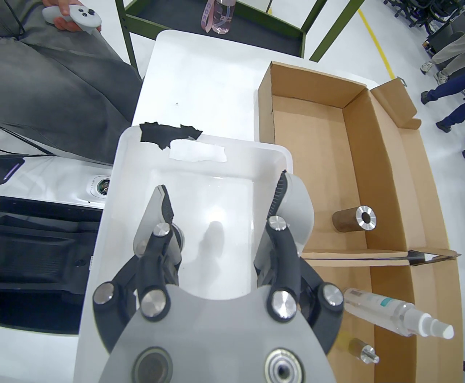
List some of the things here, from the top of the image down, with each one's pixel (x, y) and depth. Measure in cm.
pink water bottle: [223, 11]; 60.2 cm
green metal cart: [251, 25]; 70.0 cm
cardboard box: [350, 144]; 35.4 cm
white plastic bin: [221, 190]; 28.6 cm
metal cylinder: [362, 217]; 26.7 cm
metal cylinder: [362, 350]; 20.8 cm

